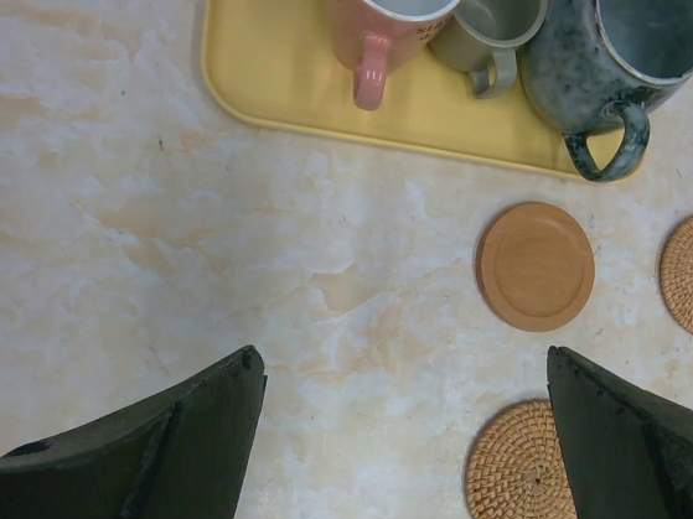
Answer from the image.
The remaining forward travel before the fingers are even with the pink cup is 17.0cm.
The gripper's remaining advance to be level with the woven coaster at x=518, y=501 is 2.6cm.
Measured from the fingertips, the smooth wooden coaster at x=536, y=263 is 21.2cm away.
In the left-right direction, the pink cup is displaced from the claw by 1.5cm left.
